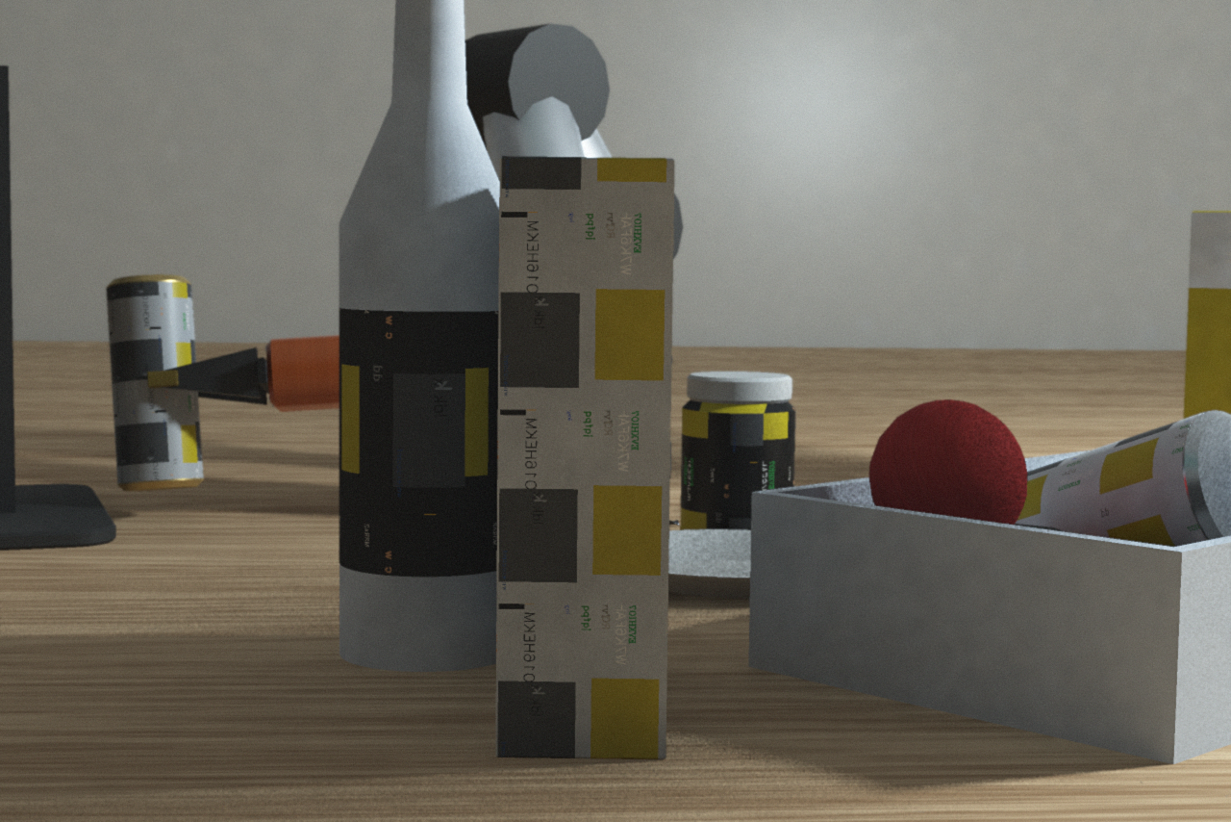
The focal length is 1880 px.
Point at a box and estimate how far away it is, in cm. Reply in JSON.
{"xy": [584, 456], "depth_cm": 64.5}
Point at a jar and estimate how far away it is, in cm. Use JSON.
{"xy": [734, 446], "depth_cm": 109.1}
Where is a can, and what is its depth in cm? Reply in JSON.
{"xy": [142, 410], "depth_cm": 117.1}
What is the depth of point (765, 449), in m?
1.094
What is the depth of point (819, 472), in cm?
149.1
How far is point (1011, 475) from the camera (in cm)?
77.1
